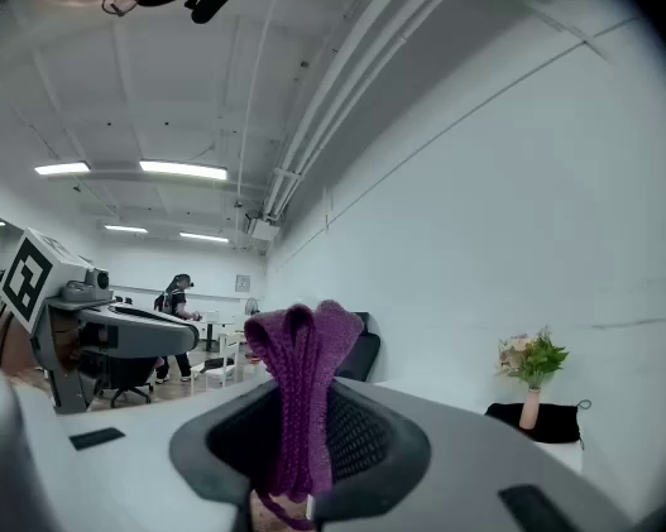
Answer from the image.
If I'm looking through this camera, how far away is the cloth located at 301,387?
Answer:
Around 8 cm.
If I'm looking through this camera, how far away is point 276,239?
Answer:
Around 438 cm.
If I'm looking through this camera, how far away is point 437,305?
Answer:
Around 90 cm.
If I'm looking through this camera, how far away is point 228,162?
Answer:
Around 267 cm.
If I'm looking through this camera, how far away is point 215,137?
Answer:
Around 218 cm.
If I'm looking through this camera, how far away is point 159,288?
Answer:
Around 357 cm.
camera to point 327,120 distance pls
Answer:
Around 143 cm.
